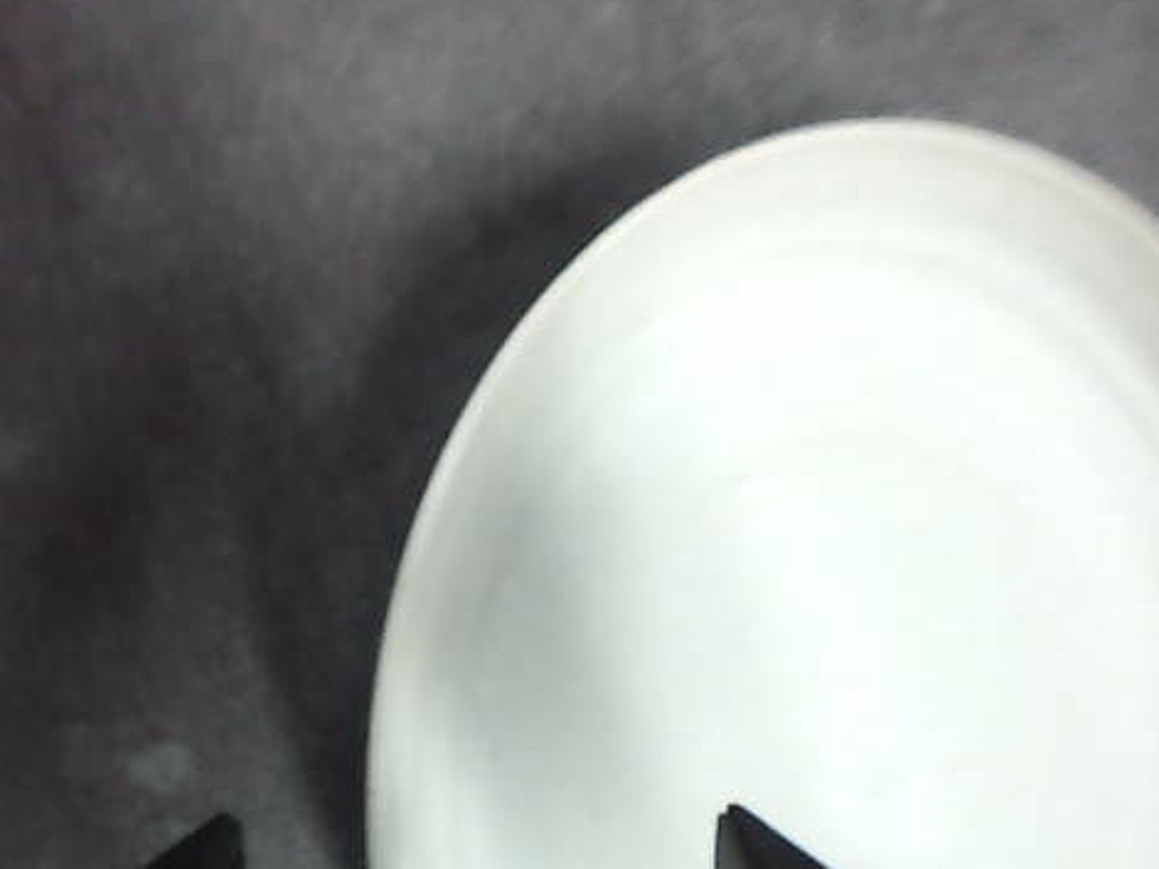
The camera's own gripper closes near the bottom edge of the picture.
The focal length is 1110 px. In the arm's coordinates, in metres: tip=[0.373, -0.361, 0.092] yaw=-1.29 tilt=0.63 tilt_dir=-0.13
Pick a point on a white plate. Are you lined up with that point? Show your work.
White plate: pixel (835, 518)
Going straight down, the gripper lands at: (420, 839)
Gap right in the picture: about 0.082 m
Gap up in the picture: about 0.057 m
Picture right, in the arm's axes = (cos(yaw), sin(yaw)) = (cos(-1.29), sin(-1.29)) = (0.277, -0.961)
Picture up, in the arm's axes = (-sin(yaw), cos(yaw)) = (0.961, 0.277)
Move = gap right * picture right + gap up * picture up = 0.082 * (0.277, -0.961) + 0.057 * (0.961, 0.277) = (0.077, -0.063) m
Target = tip + move = (0.373, -0.361) + (0.077, -0.063) = (0.450, -0.424) m
Distance to move = sqrt(0.077^2 + (-0.063)^2) = 0.099 m
Lined up (within 0.02 m)? 0.099 >= 0.02, so no
